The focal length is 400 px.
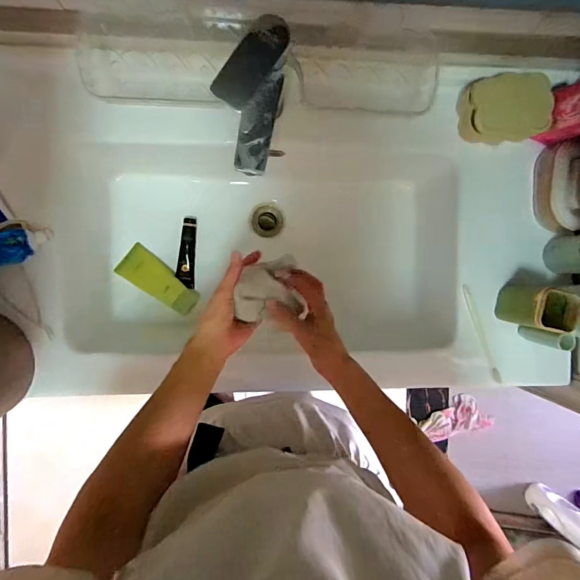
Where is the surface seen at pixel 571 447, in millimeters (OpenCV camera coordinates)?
(972, 543, 1385)

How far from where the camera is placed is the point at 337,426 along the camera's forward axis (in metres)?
0.54

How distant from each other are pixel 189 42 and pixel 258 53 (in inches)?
6.10

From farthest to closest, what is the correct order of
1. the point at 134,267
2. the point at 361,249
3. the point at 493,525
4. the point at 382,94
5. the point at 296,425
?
the point at 361,249, the point at 134,267, the point at 382,94, the point at 296,425, the point at 493,525

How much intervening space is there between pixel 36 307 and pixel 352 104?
0.58 metres

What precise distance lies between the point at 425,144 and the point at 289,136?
232mm

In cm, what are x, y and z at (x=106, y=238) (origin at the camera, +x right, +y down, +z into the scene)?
(-31.7, -9.0, 70.3)

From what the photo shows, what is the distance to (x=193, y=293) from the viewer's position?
2.361ft

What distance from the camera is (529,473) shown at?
4.699 feet

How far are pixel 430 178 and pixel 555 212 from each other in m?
0.20

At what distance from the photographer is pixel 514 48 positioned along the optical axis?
577 mm

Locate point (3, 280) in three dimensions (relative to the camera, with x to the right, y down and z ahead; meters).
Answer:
(-0.412, -0.014, 0.588)

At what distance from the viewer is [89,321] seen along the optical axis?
0.68 meters

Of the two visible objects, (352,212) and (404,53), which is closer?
(404,53)

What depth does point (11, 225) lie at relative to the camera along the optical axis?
57.7 centimetres

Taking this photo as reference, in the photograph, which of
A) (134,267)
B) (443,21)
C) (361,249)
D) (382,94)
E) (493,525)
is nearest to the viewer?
(493,525)

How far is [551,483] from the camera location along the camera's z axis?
4.572 feet

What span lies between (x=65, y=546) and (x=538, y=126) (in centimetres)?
75.9

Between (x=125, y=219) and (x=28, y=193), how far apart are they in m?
0.16

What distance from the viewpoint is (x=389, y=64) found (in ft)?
2.01

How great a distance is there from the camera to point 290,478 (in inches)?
14.20

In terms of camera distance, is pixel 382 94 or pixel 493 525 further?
pixel 382 94

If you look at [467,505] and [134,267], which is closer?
[467,505]
